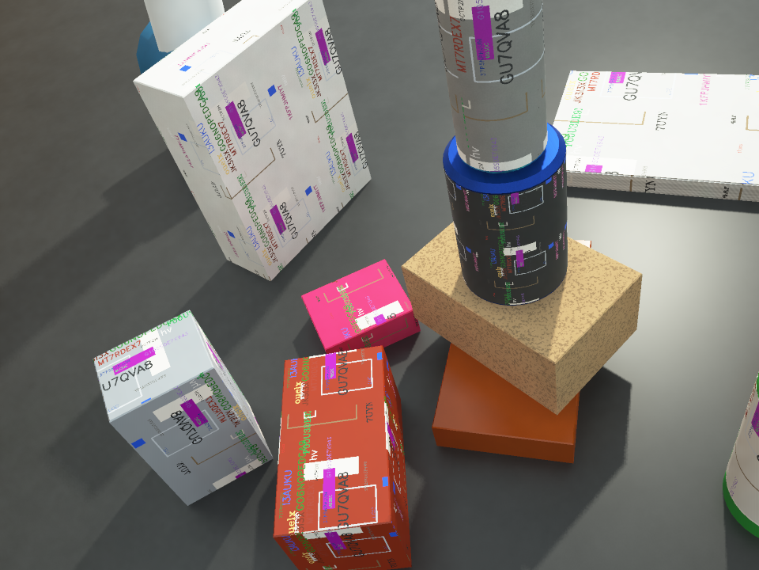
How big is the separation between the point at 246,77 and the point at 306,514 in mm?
340

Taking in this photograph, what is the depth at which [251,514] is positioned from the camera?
52.7cm

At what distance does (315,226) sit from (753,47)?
1.678 feet

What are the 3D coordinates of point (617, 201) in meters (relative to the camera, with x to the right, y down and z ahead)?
(0.220, -0.077, 0.661)

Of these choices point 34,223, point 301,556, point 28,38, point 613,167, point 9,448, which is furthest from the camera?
point 28,38

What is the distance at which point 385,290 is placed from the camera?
0.606 metres

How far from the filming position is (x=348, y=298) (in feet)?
1.994

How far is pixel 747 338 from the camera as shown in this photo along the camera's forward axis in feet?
1.771

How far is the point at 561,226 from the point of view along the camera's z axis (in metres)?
0.450

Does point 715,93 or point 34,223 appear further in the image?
point 34,223

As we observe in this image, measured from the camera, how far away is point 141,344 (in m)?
0.489

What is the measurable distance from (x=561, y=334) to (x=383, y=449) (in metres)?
0.138

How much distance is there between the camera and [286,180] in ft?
2.136

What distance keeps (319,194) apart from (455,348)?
23.0 cm

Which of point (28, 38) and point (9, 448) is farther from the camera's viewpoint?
point (28, 38)

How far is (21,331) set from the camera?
2.327 feet

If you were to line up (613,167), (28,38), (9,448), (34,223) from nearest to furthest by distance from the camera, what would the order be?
(9,448), (613,167), (34,223), (28,38)

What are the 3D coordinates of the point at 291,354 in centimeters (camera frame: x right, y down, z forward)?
(-7.7, 6.0, 62.0)

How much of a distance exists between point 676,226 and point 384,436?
1.116 ft

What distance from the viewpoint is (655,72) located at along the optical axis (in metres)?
0.776

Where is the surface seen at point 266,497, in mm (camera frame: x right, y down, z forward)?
(-84, 159, 534)

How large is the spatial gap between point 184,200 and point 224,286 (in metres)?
0.157

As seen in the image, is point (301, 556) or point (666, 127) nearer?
point (301, 556)
